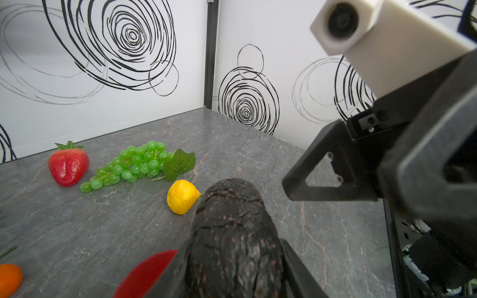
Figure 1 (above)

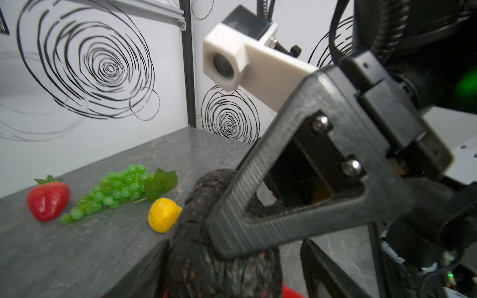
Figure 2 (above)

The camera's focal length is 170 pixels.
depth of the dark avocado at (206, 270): 2.5 inches
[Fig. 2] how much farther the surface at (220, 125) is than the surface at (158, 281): 28.1 inches
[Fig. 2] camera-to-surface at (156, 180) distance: 14.0 inches
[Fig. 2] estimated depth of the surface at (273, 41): 4.7 inches
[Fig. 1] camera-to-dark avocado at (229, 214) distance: 3.1 inches
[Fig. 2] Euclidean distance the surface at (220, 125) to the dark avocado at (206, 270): 29.4 inches
